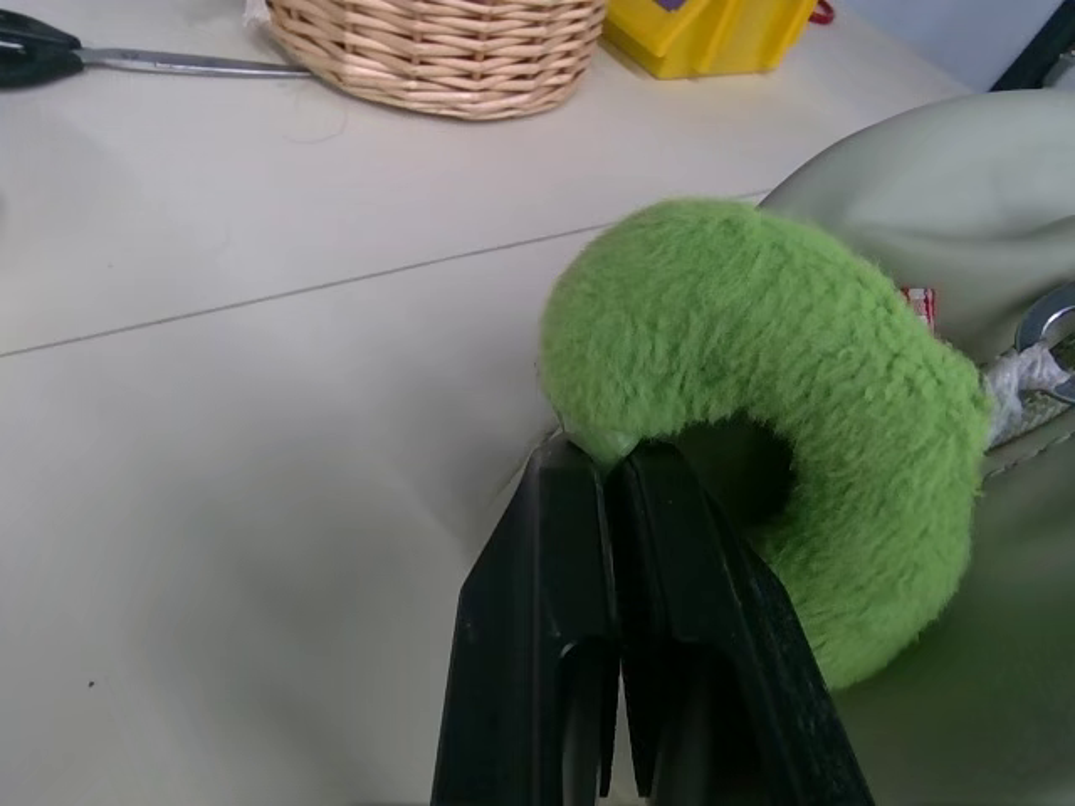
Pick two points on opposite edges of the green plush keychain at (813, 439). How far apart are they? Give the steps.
Actual size ~ 6.0 cm
Edges: (603, 236), (959, 580)
Apparent size = sqrt((959 - 603)**2 + (580 - 236)**2) = 495 px
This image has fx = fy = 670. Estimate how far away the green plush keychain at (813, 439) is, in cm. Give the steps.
Distance from the camera = focal length * actual size / apparent size = 670 * 6.0 / 495 = 8.1 cm
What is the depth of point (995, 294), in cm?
10.5
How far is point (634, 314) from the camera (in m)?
0.077
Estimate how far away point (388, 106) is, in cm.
34.3
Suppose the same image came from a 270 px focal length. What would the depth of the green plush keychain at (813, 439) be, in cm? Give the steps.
Distance from the camera = focal length * actual size / apparent size = 270 * 6.0 / 495 = 3.3 cm
